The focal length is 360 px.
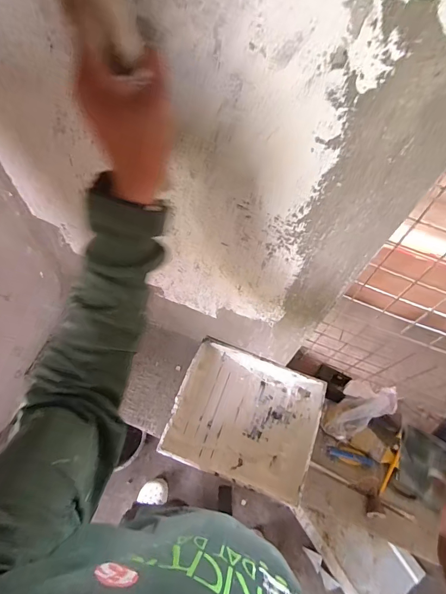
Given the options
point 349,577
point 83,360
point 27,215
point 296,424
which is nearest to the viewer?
point 83,360

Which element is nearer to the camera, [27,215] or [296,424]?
[27,215]

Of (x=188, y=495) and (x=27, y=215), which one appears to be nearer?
(x=27, y=215)

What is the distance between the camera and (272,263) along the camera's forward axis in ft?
1.756

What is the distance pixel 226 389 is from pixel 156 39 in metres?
0.745

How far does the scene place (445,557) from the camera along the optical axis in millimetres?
383

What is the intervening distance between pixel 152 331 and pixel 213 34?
2.487 ft

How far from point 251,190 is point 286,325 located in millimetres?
332

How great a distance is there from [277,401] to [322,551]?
841mm

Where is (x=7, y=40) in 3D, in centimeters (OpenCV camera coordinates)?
(-24.2, -28.8, 40.0)

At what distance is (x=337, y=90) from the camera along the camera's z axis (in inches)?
11.65

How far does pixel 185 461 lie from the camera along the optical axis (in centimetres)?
78.3

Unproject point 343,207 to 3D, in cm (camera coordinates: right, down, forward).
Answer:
(13.3, -9.9, 39.5)

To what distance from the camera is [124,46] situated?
27.8cm

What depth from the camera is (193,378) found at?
2.862 feet

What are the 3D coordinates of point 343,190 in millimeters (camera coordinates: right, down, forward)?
(126, -112, 375)

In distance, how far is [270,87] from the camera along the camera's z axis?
0.318m

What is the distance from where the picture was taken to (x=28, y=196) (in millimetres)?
665

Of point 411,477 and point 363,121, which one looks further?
point 411,477

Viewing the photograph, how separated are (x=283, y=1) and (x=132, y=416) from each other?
0.848 metres

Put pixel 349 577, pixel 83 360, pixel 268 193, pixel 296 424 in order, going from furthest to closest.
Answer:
pixel 349 577, pixel 296 424, pixel 268 193, pixel 83 360

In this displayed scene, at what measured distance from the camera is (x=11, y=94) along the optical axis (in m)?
0.469

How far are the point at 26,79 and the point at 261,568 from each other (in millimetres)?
633
